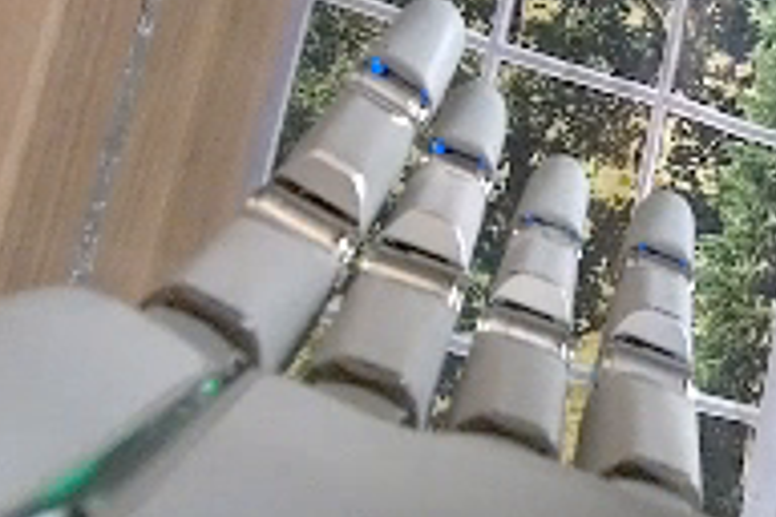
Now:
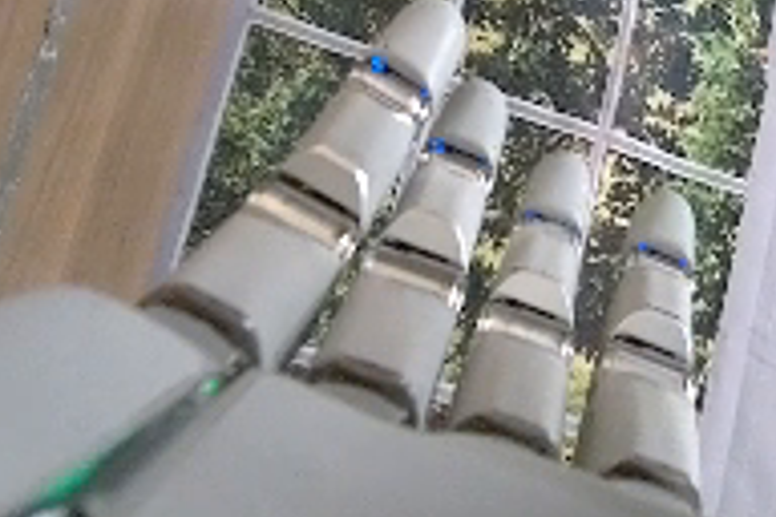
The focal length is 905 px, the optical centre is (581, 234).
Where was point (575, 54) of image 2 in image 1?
[633, 18]
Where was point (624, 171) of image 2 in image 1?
[684, 134]
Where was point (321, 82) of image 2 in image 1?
hidden
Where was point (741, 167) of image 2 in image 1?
out of view
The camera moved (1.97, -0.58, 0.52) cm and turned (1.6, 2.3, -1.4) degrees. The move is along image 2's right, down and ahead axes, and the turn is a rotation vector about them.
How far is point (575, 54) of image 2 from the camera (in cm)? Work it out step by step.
In image 1: (633, 18)
Lens distortion: small, but non-square pixels can throw off triangulation
Depth by eye ≈ 68.8 cm
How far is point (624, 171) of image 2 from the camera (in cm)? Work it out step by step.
In image 1: (684, 134)
Lens distortion: small
Without the rotation = (684, 134) rotated by (-1.6, -2.3, 1.4) degrees = (649, 162)
Shift in x = 649 − 624 = 25 px
Pixels from centre = 649 − 581 = 68 px
Depth = (focal length × move right − pixels from centre × move ahead) ÷ shift = (905 × 1.97 − 68 × 0.52) ÷ 25 = (1782.85 − 35.36) ÷ 25 = 1747.49 ÷ 25 = 69.9 cm
